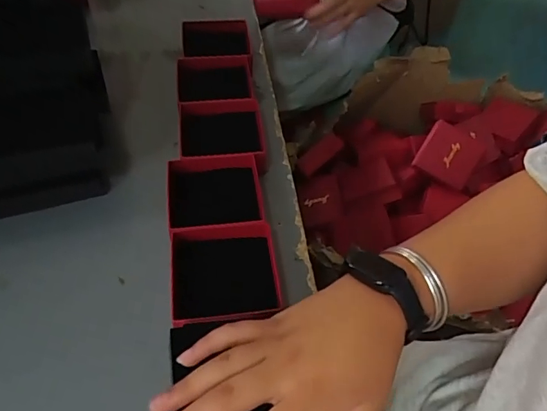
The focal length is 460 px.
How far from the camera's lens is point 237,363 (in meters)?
0.27

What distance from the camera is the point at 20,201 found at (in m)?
0.44

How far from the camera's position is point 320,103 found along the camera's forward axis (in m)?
0.97

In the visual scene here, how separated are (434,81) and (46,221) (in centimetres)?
81.6

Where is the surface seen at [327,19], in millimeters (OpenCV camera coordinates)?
(80, -274, 677)

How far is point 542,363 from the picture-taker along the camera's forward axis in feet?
0.73

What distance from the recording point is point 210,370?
0.869 feet

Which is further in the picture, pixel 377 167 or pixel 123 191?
pixel 377 167

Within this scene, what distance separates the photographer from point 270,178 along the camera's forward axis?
19.70 inches

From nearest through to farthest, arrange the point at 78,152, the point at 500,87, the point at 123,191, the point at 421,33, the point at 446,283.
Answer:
the point at 446,283, the point at 78,152, the point at 123,191, the point at 500,87, the point at 421,33

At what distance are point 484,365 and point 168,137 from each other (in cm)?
39.2

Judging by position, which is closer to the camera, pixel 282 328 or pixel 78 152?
pixel 282 328

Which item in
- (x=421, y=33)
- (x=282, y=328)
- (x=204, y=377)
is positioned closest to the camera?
(x=204, y=377)

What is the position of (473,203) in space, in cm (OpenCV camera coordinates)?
(15.9, -0.1, 36.4)

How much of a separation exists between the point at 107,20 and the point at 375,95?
1.691 ft

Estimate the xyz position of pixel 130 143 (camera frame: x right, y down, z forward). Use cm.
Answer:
(-16.1, -7.0, 51.9)

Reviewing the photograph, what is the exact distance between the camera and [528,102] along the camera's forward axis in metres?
0.92

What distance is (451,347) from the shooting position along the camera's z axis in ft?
1.24

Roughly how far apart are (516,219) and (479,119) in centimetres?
59.5

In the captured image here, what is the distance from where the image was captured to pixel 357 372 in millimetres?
262

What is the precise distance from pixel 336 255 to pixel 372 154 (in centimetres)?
27.2

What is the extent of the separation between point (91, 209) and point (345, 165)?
467 millimetres
